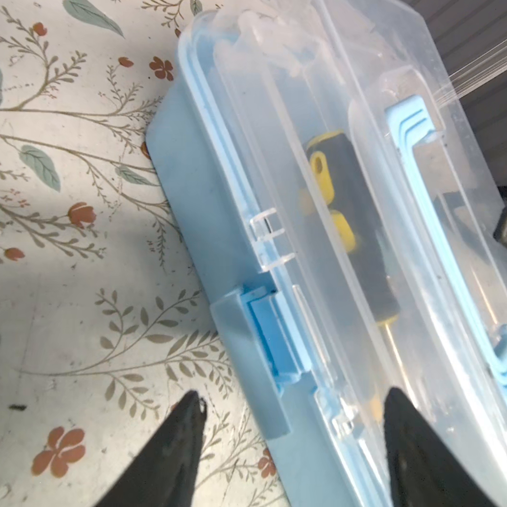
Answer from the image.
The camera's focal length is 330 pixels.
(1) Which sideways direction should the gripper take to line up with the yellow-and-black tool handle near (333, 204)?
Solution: right
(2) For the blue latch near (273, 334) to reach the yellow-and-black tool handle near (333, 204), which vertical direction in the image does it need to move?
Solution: up
